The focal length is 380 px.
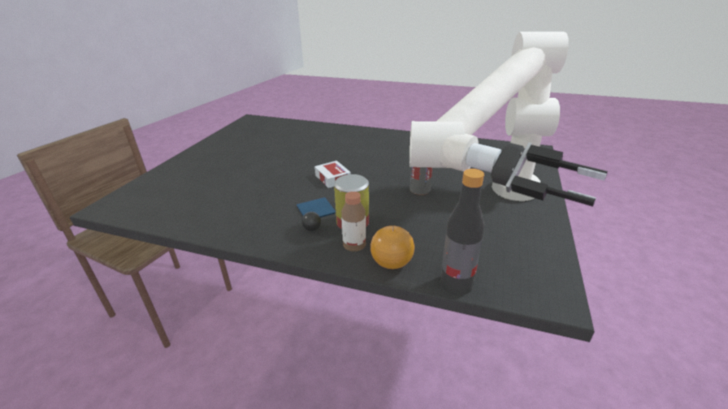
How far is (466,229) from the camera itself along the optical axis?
60.7 cm

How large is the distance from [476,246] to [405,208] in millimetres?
317

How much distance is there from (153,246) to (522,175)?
1.387m

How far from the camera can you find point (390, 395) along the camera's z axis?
146.5cm

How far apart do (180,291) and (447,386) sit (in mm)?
1370

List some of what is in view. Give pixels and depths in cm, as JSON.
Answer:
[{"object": "box", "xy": [331, 173], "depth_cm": 102.5}, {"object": "ball", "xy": [311, 221], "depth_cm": 82.7}, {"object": "bottle", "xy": [353, 222], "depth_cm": 75.2}]

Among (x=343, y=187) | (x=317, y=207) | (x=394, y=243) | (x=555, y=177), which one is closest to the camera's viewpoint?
(x=394, y=243)

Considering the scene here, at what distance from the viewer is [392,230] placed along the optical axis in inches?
28.20

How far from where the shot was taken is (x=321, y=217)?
898 millimetres

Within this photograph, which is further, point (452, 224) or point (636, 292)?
point (636, 292)

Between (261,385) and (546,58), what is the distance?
1476 mm

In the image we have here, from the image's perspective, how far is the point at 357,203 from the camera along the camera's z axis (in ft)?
2.438

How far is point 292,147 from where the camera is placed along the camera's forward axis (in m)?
1.246

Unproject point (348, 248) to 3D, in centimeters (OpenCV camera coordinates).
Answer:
(-3.3, 9.2, 79.2)

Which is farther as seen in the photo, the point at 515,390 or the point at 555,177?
the point at 515,390

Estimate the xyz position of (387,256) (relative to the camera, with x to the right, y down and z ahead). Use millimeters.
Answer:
(44, 95, 700)

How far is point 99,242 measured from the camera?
1.556m

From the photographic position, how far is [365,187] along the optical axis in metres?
0.801
